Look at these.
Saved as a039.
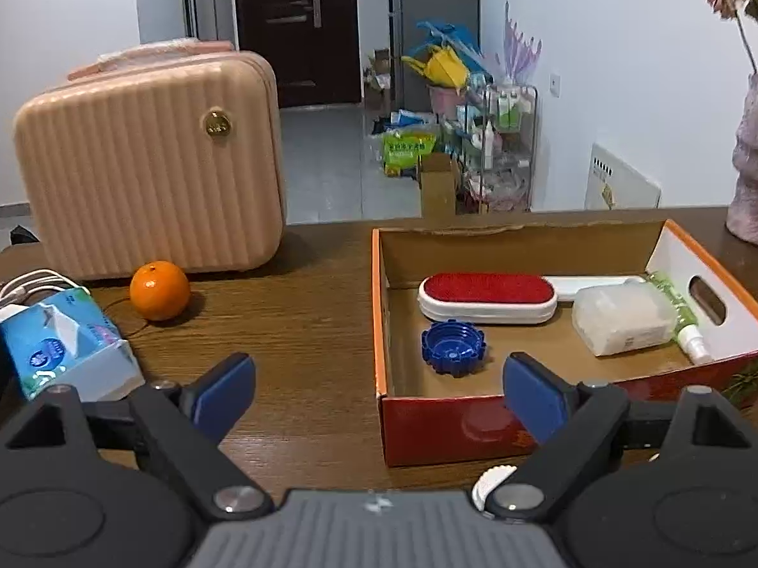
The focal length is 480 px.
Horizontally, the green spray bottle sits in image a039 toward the right.
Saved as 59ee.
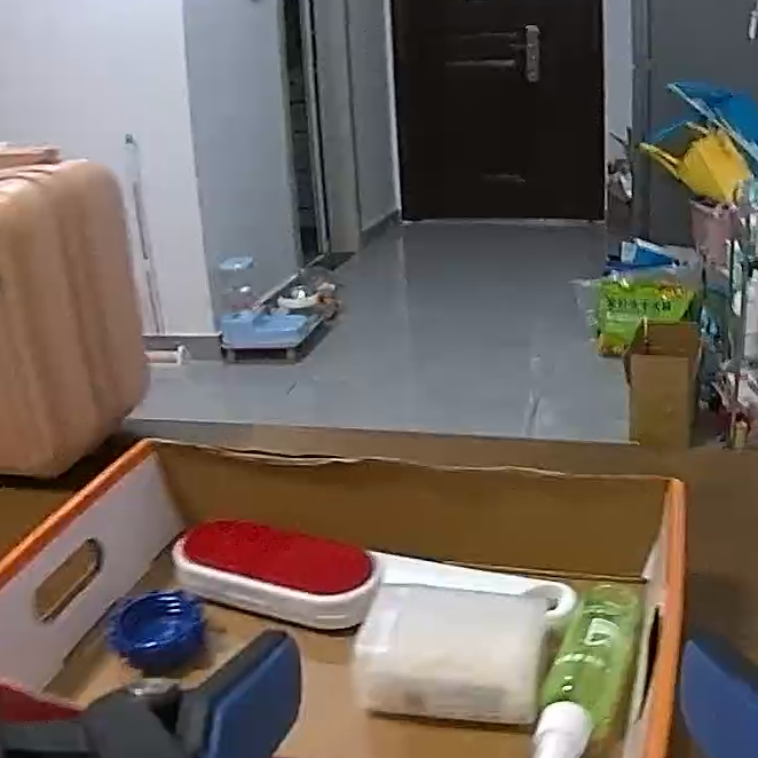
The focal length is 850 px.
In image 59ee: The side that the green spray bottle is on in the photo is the right.
